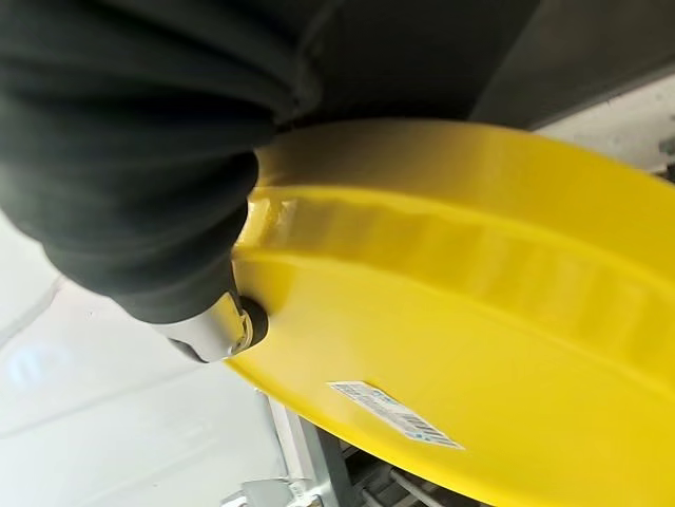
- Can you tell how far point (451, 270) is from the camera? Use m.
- approximately 0.061 m
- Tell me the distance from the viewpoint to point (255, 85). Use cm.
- approximately 5.3 cm
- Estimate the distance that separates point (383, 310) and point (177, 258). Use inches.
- approximately 2.3 in
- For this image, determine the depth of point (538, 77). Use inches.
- approximately 3.2 in
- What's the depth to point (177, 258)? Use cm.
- approximately 6.2 cm
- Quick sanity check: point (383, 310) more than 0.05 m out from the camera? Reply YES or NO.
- YES
